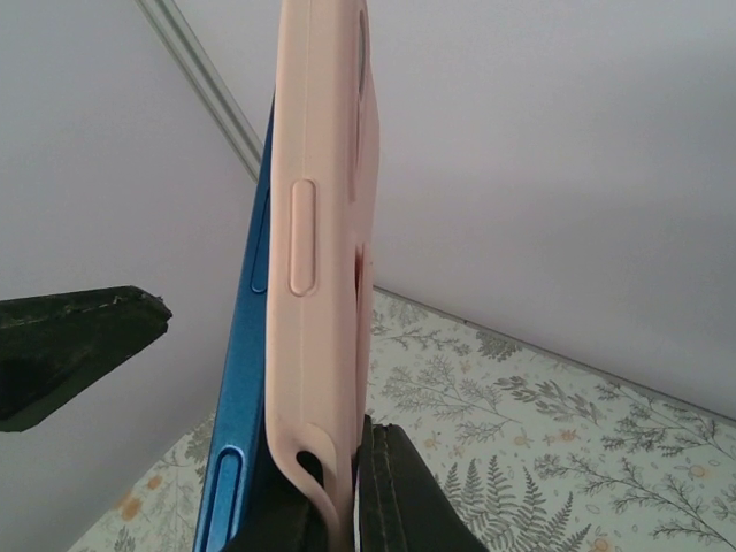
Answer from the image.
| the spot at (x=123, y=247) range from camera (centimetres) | 61 |
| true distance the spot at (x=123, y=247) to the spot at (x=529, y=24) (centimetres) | 53 |
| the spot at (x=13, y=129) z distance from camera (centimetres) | 51 |
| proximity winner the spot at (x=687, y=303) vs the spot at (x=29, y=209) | spot at (x=687, y=303) |
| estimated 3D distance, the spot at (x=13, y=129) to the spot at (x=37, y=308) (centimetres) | 55 |
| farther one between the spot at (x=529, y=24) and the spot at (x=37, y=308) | spot at (x=529, y=24) |
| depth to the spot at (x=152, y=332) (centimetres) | 11 |
